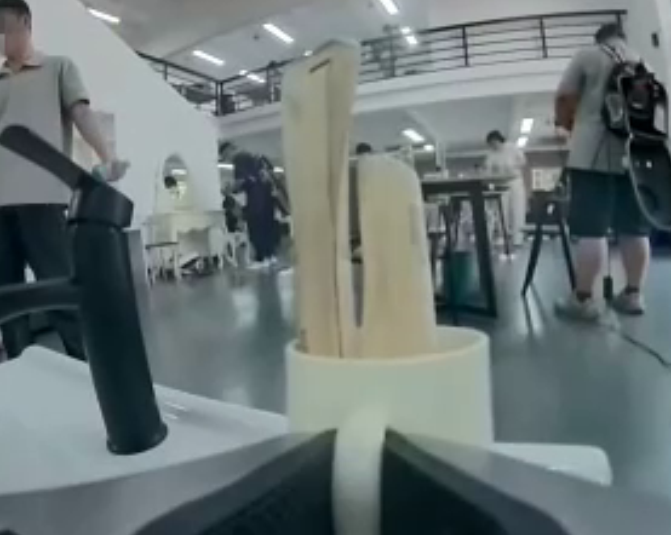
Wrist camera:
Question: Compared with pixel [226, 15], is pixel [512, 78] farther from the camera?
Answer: no

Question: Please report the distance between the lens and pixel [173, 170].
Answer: 4.56 metres

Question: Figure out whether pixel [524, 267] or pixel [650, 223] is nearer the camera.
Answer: pixel [650, 223]

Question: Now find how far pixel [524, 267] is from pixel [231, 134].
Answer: 6.18 metres

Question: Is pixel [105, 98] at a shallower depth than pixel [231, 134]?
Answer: yes

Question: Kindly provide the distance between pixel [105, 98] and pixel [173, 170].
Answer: 1.37 metres

